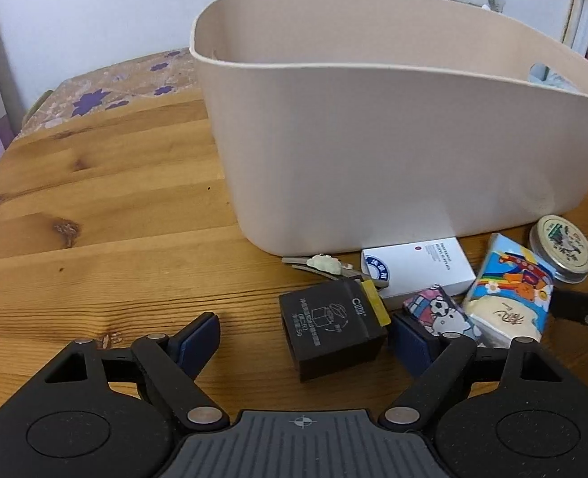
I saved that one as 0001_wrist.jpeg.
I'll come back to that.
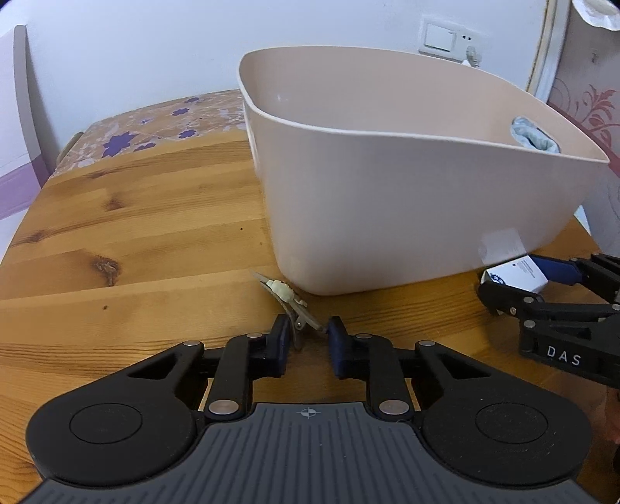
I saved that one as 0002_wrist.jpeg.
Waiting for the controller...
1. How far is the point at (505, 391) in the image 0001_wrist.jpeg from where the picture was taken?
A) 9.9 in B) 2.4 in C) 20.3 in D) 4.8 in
B)
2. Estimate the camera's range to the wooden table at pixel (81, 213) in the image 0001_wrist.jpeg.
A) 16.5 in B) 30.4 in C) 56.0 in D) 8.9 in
D)
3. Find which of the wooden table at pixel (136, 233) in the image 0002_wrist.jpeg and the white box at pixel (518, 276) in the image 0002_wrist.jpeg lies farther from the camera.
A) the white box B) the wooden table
B)
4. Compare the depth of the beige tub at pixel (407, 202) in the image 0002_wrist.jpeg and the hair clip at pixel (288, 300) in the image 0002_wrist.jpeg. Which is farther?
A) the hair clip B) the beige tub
A)
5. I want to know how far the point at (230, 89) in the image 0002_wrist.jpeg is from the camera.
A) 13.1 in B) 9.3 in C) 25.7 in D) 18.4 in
D)
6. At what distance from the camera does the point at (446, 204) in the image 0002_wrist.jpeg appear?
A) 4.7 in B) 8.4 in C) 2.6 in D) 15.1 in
A)
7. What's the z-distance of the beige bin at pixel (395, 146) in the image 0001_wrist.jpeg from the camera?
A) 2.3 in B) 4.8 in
B)
